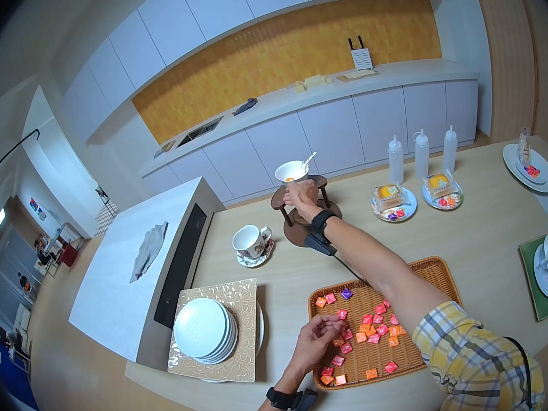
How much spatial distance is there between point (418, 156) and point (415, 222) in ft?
0.728

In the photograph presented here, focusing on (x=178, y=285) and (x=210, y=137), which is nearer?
(x=178, y=285)

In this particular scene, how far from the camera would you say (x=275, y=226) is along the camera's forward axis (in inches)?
29.51

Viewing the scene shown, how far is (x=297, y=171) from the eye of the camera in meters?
0.655

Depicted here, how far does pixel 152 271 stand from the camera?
61.1 centimetres

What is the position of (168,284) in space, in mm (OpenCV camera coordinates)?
(-342, 251, 607)

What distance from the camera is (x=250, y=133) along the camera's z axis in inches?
71.29

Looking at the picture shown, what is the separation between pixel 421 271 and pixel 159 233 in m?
0.854

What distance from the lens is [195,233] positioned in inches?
31.88

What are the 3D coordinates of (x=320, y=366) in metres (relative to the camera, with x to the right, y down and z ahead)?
(0.098, 0.355, 0.374)

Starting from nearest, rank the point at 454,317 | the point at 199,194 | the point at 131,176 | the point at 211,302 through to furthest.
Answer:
the point at 454,317
the point at 211,302
the point at 199,194
the point at 131,176

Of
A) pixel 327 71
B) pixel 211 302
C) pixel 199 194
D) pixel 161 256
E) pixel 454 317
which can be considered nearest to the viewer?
pixel 454 317

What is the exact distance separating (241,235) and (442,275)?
586 mm

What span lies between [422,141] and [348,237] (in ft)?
1.542

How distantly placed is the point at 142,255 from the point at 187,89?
2.087 meters

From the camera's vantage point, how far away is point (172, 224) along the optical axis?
751 mm

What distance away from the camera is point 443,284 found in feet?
1.234

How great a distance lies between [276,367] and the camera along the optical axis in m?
0.418

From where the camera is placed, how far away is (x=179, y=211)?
2.636 ft

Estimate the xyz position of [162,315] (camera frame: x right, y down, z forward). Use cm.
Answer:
(-34.4, 33.1, 53.7)

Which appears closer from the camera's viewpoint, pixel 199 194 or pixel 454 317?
pixel 454 317

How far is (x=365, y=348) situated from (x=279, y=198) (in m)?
0.478

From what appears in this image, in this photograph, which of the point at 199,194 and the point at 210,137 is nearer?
the point at 199,194
